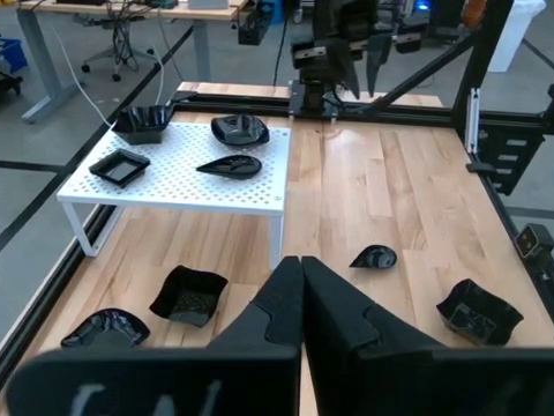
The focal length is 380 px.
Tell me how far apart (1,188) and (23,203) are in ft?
0.742

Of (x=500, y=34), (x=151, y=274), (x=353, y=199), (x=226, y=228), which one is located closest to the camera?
(x=151, y=274)

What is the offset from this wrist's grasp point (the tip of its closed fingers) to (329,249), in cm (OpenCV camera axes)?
(8.0, 4.9, 52.1)

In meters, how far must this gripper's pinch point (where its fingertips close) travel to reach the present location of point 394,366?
0.062

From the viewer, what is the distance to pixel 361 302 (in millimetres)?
75

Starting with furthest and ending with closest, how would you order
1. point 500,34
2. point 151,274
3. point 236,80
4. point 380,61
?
point 236,80
point 500,34
point 151,274
point 380,61

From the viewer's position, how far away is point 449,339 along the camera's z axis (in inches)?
20.14

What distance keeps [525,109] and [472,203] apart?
2610mm

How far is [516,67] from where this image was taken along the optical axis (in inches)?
132.27

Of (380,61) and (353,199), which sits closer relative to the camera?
(380,61)

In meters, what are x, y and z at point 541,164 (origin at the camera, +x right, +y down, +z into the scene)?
(1.645, -0.269, 2.340)

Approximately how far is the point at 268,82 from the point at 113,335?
2769 mm

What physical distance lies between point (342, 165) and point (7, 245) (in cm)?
166.1

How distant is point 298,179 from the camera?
0.769 meters

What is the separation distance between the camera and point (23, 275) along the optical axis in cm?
155.7

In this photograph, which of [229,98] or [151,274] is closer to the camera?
[151,274]

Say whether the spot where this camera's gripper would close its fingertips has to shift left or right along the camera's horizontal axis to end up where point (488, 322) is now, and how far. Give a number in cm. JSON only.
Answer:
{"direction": "right", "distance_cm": 27.5}

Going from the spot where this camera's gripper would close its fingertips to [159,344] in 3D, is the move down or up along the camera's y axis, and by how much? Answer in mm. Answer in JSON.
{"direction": "down", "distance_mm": 161}

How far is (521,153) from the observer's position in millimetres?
957

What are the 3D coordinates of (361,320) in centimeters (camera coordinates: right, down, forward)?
(1.5, 2.0, 6.8)

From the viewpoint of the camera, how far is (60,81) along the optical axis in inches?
114.39

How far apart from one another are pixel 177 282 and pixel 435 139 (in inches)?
27.29

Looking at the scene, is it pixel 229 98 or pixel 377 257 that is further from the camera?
pixel 229 98

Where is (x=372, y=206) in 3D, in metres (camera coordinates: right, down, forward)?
(0.181, -0.003, 0.716)

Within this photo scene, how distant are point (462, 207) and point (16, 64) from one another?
11.697 feet

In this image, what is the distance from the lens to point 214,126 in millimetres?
604

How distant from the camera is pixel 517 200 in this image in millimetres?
2079
